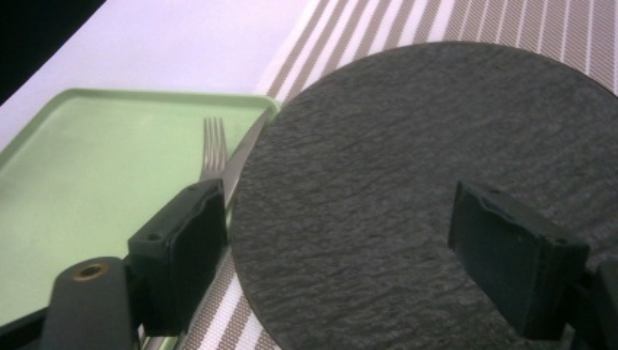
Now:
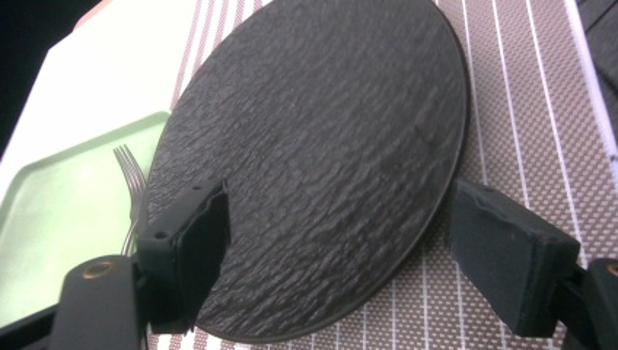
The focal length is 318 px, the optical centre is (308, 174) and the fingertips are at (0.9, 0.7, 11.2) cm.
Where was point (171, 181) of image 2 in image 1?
[267, 177]
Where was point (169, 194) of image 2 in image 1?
[263, 191]
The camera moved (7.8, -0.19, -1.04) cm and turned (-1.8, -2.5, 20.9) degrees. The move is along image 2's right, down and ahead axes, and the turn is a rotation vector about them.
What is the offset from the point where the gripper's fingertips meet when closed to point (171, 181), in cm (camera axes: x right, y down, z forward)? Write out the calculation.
In image 1: (267, 177)
Lens distortion: small
Corrected for the turn = (267, 177) rotated by (1.8, 2.5, -20.9) degrees = (283, 179)
Shift in x = 283 - 171 = 112 px
Pixels from centre = 283 - 308 = -25 px
Depth = (focal length · move right - pixels from centre · move ahead) / shift = (318 · 7.8 - (-25) · (-1.04)) / 112 = (2480.4 - 26) / 112 = 2454.4 / 112 = 21.9 cm
Right of the camera = (x - centre x) · depth / focal length = (171 - 308) · 21.9 / 318 = -9.4 cm
Down from the camera = (y - centre y) · depth / focal length = (181 - 174) · 21.9 / 318 = 0.5 cm
Offset = (right, down, depth) - fingertips = (-9.4, 0.5, 21.9) - (0.9, 0.7, 11.2) = (-10.3, -0.2, 10.7) cm
Between the fingers? no
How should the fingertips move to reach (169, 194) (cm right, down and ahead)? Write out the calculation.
In image 1: (263, 191)
Lens distortion: small
Corrected for the turn = (263, 191) rotated by (1.8, 2.5, -20.9) degrees = (284, 193)
Shift in x = 284 - 169 = 115 px
Pixels from centre = 284 - 308 = -24 px
Depth = (focal length · move right - pixels from centre · move ahead) / shift = (318 · 7.8 - (-24) · (-1.04)) / 115 = (2480.4 - 24.96) / 115 = 2455.44 / 115 = 21.4 cm
Right of the camera = (x - centre x) · depth / focal length = (169 - 308) · 21.4 / 318 = -9.4 cm
Down from the camera = (y - centre y) · depth / focal length = (194 - 174) · 21.4 / 318 = 1.3 cm
Offset = (right, down, depth) - fingertips = (-9.4, 1.3, 21.4) - (0.9, 0.7, 11.2) = (-10.3, 0.6, 10.2) cm
Between the fingers? no
